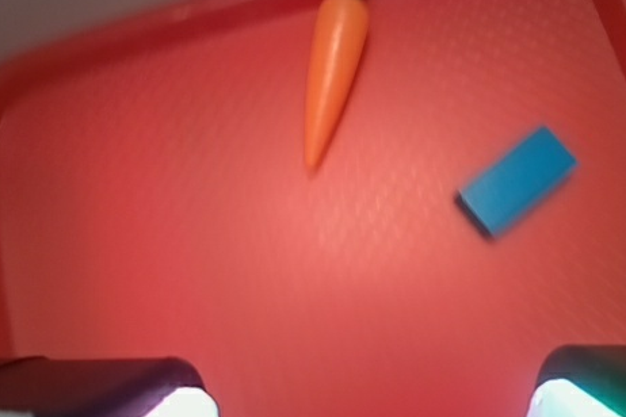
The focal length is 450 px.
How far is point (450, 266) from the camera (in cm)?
25.2
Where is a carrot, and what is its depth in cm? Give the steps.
Position in the image: (332, 64)
Edge pixels: (312, 44), (361, 56)
Span in the image = √((361 − 312)² + (56 − 44)²) = 50 px
Physical span ≈ 2.9 cm
Depth = focal length × physical span / span in the image = 450 × 2.9 / 50 = 26.1 cm
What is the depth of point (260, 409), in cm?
24.4
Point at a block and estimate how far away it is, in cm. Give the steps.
Position in the image: (516, 180)
Edge pixels: (473, 219), (562, 144)
Span in the image = √((562 − 473)² + (219 − 144)²) = 116 px
Physical span ≈ 6.6 cm
Depth = focal length × physical span / span in the image = 450 × 6.6 / 116 = 25.6 cm
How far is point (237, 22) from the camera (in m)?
0.275
